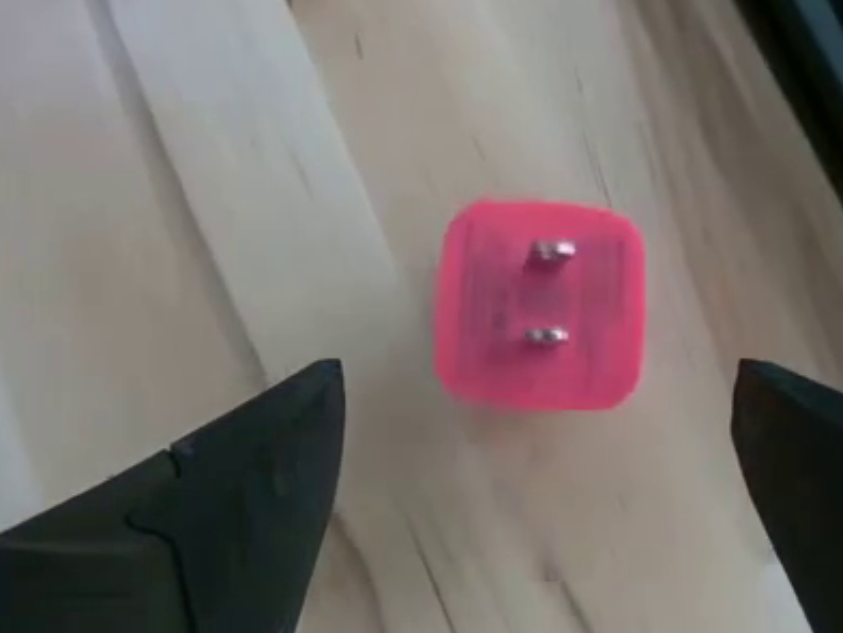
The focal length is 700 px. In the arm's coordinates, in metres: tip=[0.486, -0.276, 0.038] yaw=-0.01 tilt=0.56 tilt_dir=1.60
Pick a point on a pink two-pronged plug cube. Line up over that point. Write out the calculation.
Pink two-pronged plug cube: at (537, 307)
Going straight down, the gripper lands at: (555, 395)
Error right in the image ≈ -0.003 m
Error up in the image ≈ 0.014 m
Image right, in the arm's axes = (cos(yaw), sin(yaw)) = (cos(-0.01), sin(-0.01)) = (1.000, -0.010)
Image up, in the arm's axes = (-sin(yaw), cos(yaw)) = (0.010, 1.000)
Move = error right × image right + error up × image up = -0.003 × (1.000, -0.010) + 0.014 × (0.010, 1.000) = (-0.003, 0.014) m
New position = tip + move = (0.486, -0.276) + (-0.003, 0.014) = (0.483, -0.262) m
Length of the move = √((-0.003)² + 0.014²) = 0.014 m
Lined up before the move (within 0.02 m)? 0.014 < 0.02, so yes
